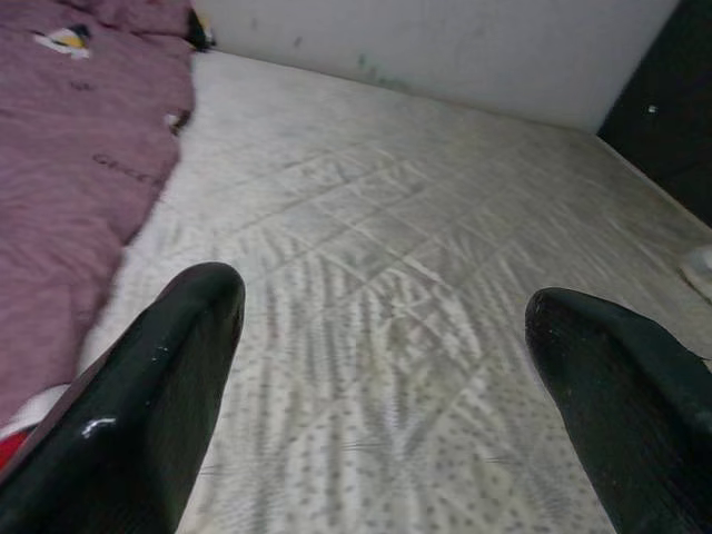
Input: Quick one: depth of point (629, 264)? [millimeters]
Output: Approximately 891 mm.
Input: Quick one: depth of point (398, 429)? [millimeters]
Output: Approximately 466 mm.
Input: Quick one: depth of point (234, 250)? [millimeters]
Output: Approximately 609 mm.
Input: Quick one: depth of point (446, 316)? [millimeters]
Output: Approximately 621 mm.
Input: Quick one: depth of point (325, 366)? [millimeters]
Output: Approximately 503 mm.
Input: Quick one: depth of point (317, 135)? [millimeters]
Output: Approximately 948 mm.
